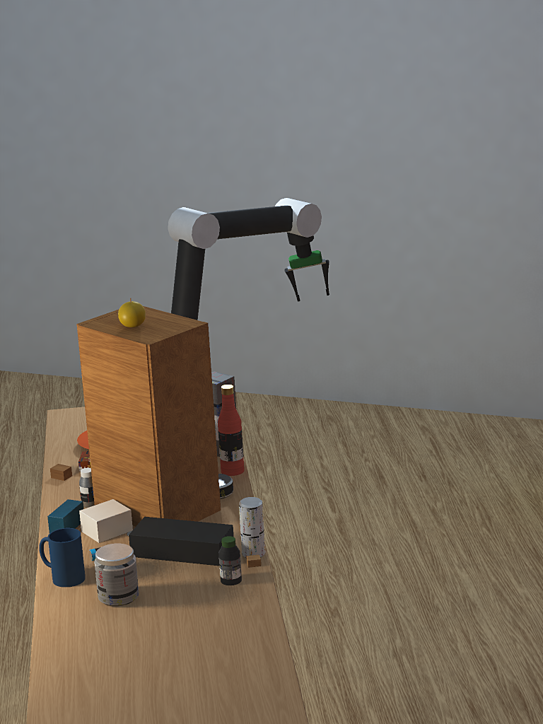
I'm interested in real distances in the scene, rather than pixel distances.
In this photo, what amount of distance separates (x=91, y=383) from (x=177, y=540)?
1.442ft

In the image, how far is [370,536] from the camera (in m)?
5.499

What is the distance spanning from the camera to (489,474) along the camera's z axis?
5937mm

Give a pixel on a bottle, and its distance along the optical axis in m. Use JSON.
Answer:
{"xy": [230, 562], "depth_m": 3.356}

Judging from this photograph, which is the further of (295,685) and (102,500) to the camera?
(102,500)

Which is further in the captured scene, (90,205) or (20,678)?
(90,205)

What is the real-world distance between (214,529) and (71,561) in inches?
13.34

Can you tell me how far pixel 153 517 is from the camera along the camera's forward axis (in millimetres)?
3614

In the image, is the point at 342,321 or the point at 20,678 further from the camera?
the point at 342,321

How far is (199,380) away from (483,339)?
2.997 metres

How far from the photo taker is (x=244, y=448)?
20.653ft

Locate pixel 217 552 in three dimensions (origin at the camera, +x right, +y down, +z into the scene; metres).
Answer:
(-0.121, 0.425, 3.452)

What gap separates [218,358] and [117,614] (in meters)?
3.633

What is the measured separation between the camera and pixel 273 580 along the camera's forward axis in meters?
3.386

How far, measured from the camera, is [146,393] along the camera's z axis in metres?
3.500

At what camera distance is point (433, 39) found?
19.817 feet

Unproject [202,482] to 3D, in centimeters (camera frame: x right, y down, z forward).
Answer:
(-16.3, 28.6, 366.7)

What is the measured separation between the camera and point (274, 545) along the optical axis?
546.9 cm

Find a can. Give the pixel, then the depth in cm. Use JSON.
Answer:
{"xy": [252, 527], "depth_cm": 345.4}
